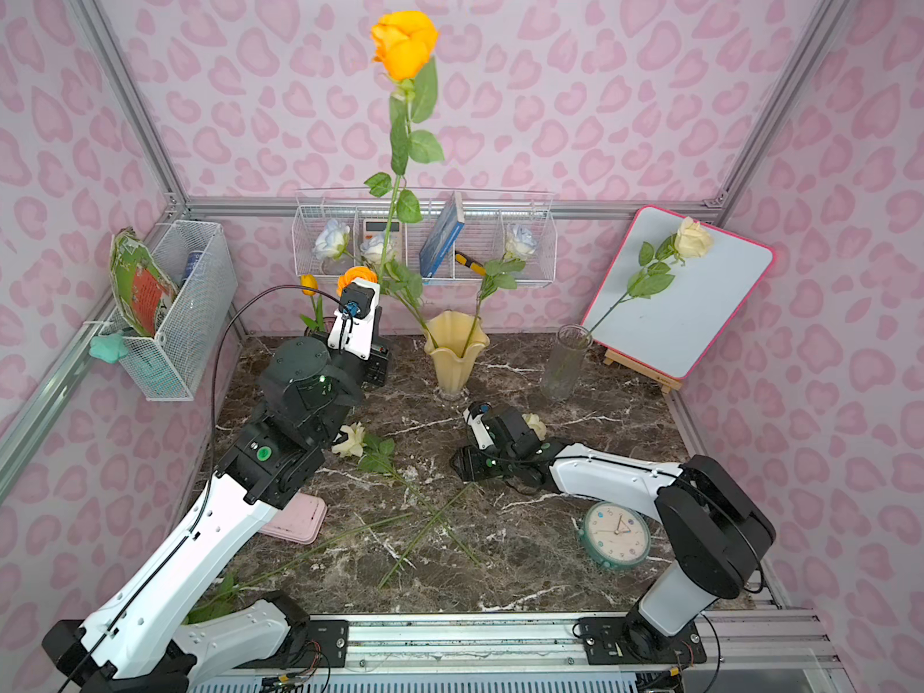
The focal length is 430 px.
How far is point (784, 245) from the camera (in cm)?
83.8
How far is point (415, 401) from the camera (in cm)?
108.7
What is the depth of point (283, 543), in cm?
86.4
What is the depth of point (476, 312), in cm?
94.8
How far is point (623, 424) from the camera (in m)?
1.036
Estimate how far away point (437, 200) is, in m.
0.963
